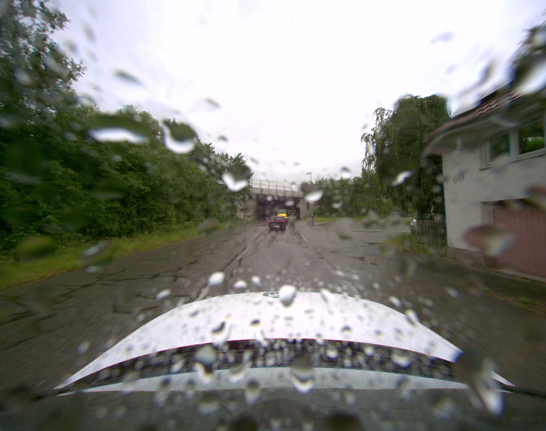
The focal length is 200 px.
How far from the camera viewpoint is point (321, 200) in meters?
56.4

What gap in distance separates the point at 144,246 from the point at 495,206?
13275 millimetres

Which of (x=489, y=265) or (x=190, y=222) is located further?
(x=190, y=222)

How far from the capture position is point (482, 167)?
232 inches

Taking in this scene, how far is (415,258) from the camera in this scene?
6748mm

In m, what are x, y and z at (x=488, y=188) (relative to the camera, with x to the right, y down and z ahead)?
(5.99, -0.71, 5.78)

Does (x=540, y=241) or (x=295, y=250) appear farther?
(x=295, y=250)

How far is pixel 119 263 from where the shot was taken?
6.81 metres

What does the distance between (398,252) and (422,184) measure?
9.91 ft

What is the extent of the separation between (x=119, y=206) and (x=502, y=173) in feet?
52.6

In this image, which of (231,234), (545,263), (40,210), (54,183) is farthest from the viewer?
(231,234)

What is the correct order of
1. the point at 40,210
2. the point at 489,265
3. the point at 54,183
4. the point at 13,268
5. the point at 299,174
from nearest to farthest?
the point at 13,268 → the point at 489,265 → the point at 40,210 → the point at 54,183 → the point at 299,174

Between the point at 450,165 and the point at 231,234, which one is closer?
the point at 450,165

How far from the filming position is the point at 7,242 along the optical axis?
7038mm

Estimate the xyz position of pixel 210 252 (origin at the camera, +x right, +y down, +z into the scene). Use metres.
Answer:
(-2.72, 1.56, 8.38)

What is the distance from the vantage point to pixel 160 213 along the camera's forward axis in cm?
1509

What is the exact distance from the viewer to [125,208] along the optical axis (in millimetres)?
11571

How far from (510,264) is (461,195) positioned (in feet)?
7.40

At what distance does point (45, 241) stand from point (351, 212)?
58882 millimetres

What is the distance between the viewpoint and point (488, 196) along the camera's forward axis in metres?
5.80

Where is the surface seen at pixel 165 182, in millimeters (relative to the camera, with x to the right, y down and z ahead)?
(-7323, -2067, 13383)

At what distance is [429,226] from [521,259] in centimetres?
299

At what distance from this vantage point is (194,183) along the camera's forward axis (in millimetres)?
21833
